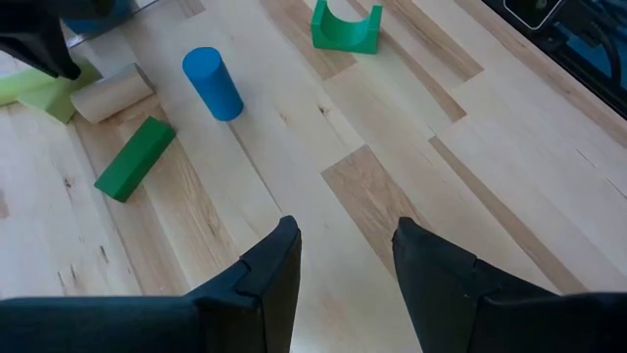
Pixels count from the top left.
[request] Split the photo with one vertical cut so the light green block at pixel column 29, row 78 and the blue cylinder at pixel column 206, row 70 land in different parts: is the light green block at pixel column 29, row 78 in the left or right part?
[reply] left
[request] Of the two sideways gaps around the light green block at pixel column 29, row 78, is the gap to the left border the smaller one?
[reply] yes
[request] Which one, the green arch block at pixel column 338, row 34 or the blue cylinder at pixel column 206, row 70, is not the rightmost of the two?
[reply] the blue cylinder
